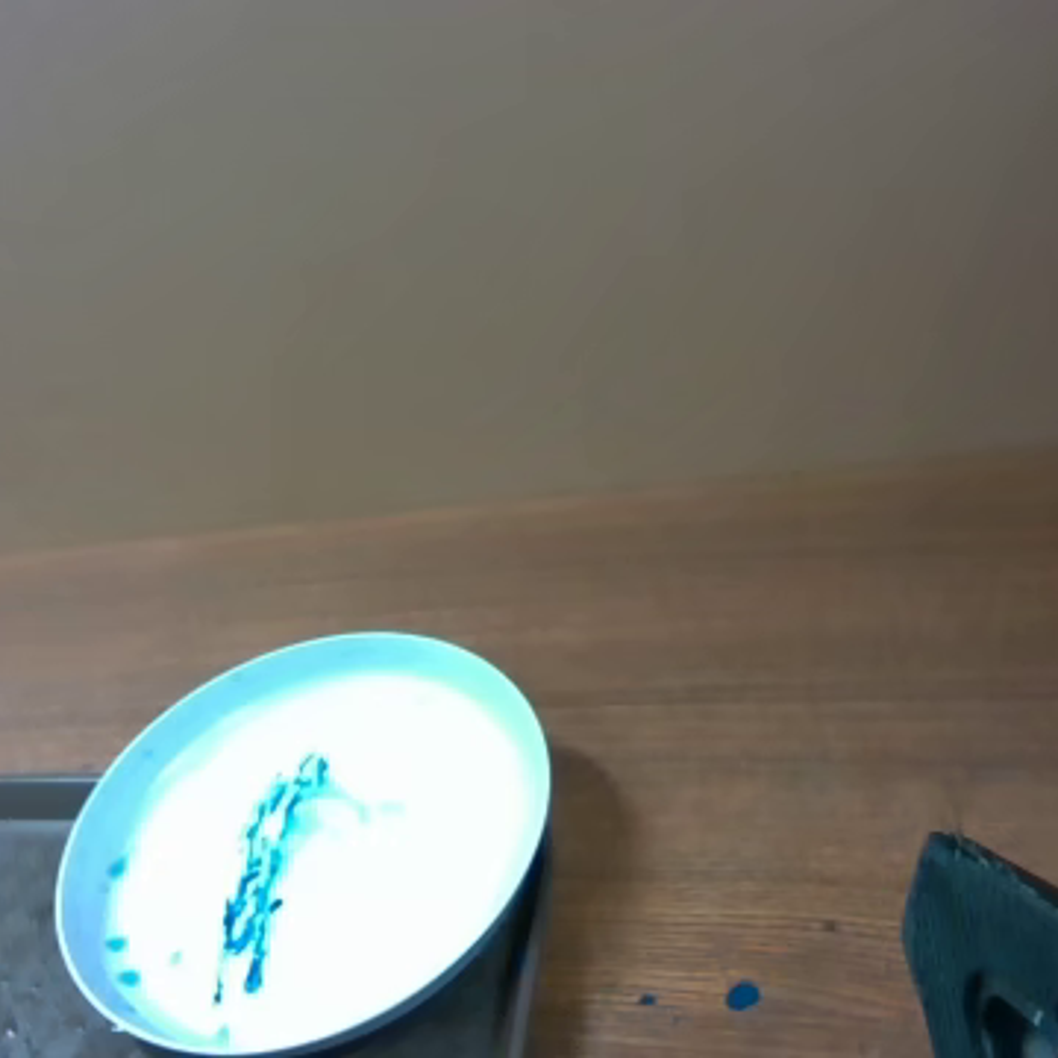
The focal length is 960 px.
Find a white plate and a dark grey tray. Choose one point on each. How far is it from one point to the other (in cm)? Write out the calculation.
White plate: at (362, 736), depth ~ 39.6 cm
Dark grey tray: at (19, 809), depth ~ 42.8 cm
Difference in the image plane ~ 16.3 cm
Depth difference = 42.8 - 39.6 = 3.2 cm
Distance = sqrt(difference in the image plane**2 + depth difference**2) = sqrt(16.3**2 + 3.2**2) = 16.6 cm
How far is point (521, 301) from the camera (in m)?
0.580
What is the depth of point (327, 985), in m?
0.313
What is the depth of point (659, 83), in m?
0.512
